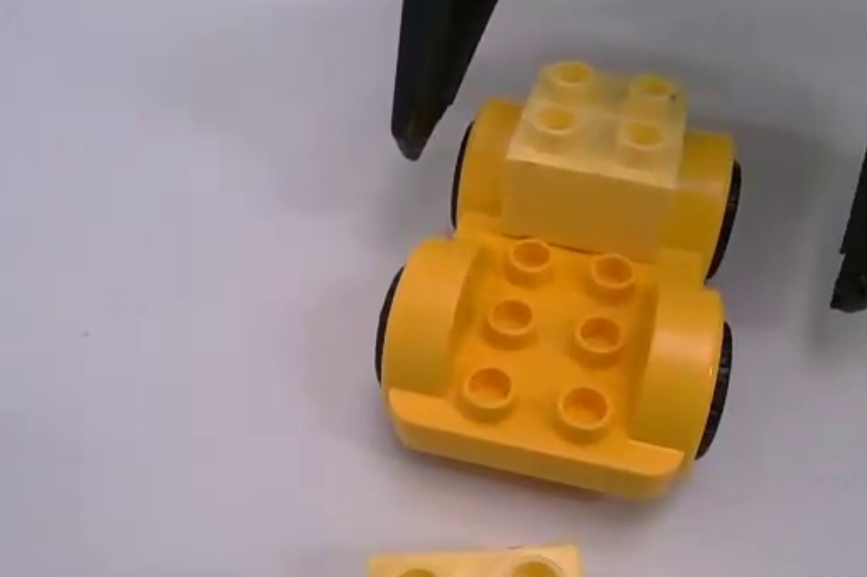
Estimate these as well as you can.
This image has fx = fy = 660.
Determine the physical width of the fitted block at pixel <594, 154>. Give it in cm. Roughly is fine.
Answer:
Approximately 3 centimeters.
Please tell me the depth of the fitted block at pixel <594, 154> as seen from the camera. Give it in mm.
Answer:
Approximately 124 millimeters.
